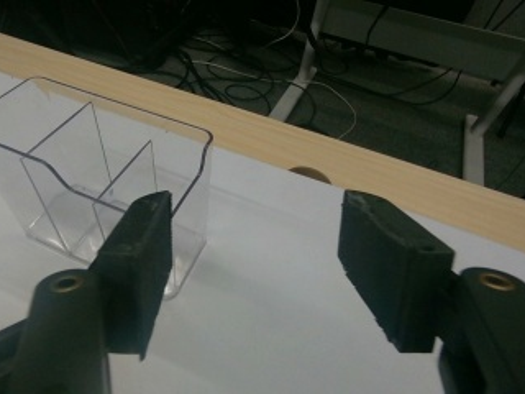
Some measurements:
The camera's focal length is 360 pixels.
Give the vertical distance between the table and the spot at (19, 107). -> It's 0.087m up.
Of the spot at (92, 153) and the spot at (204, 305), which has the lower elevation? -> It's the spot at (204, 305).
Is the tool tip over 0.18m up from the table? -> no
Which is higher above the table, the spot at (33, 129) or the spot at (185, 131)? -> The spot at (185, 131) is higher.
